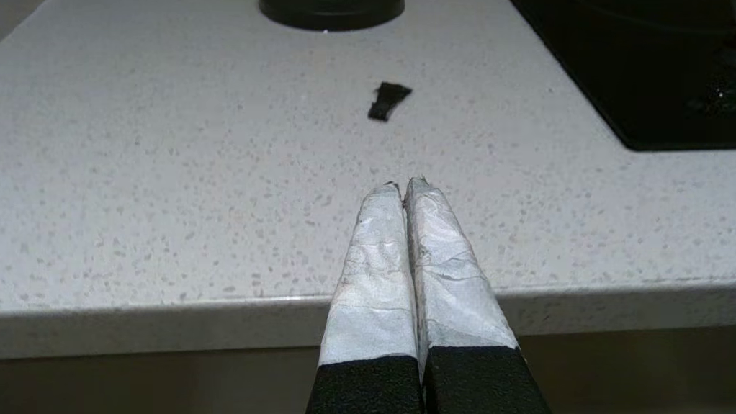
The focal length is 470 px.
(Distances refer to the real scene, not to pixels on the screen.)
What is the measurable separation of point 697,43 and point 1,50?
0.567m

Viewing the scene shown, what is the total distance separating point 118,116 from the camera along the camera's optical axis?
0.302m

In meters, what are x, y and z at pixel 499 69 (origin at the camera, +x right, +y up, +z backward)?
(0.102, 0.106, -0.366)

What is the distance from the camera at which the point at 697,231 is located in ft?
0.798

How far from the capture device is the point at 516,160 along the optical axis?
0.282m

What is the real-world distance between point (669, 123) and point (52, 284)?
0.366 meters

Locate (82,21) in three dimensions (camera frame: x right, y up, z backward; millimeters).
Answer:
(-249, 162, -408)

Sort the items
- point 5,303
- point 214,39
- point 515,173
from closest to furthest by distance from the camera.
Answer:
point 5,303
point 515,173
point 214,39

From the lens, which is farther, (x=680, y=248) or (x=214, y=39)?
(x=214, y=39)

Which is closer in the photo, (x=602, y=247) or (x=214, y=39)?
(x=602, y=247)

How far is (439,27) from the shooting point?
41.9 cm

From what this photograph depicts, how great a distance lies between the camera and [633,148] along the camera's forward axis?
0.962ft

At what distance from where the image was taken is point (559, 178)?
0.271 metres

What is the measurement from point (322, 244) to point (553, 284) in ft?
0.362

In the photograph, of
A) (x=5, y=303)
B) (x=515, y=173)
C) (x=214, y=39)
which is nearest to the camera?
(x=5, y=303)

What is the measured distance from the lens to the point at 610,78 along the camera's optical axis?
0.352 m

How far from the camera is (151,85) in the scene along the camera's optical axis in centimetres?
33.2

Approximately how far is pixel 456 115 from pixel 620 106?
0.114 meters

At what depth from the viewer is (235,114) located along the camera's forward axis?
12.12 inches

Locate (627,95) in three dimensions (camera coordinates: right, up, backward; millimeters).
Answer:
(184, 79, -335)

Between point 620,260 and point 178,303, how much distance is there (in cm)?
20.8

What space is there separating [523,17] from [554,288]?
0.322 m

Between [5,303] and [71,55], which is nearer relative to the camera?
[5,303]
